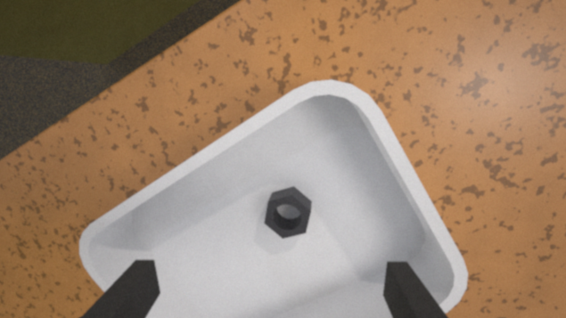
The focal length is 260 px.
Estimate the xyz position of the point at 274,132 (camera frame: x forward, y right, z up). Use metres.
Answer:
(0.194, -0.007, 0.020)

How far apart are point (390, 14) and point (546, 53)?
0.318 feet

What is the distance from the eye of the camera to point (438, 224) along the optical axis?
5.85 inches

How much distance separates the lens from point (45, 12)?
0.593m

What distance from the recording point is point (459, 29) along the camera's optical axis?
6.42 inches

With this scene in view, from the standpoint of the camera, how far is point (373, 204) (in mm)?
199

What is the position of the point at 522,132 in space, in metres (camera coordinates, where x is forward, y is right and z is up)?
(0.174, 0.159, 0.018)

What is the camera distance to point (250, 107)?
19.4 centimetres

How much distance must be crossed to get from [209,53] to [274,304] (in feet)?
0.716

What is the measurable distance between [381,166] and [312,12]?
11.5 centimetres

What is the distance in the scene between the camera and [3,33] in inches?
23.19

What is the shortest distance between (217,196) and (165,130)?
0.220ft

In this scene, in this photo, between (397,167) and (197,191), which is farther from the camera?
(197,191)

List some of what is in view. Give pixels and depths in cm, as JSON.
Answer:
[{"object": "tray", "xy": [263, 268], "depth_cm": 22.9}, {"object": "nut", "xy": [283, 223], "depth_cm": 20.4}]

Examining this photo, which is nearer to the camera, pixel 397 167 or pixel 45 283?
pixel 397 167

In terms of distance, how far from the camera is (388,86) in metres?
0.178

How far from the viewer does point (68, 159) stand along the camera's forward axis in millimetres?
228
